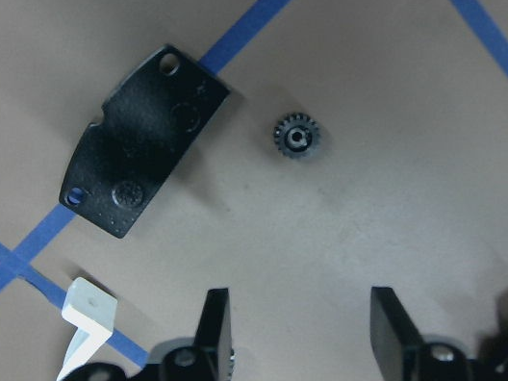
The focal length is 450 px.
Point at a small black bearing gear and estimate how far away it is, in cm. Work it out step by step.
Position in the image: (295, 133)
Opposite edges: (280, 152), (313, 119)
Apparent size = sqrt((313 - 280)**2 + (152 - 119)**2) = 47 px
Physical size ~ 2.2 cm
Depth = focal length * physical size / apparent size = 450 * 2.2 / 47 = 21.1 cm
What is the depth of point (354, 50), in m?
0.212
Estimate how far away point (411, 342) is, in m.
0.119
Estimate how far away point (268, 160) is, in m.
0.224
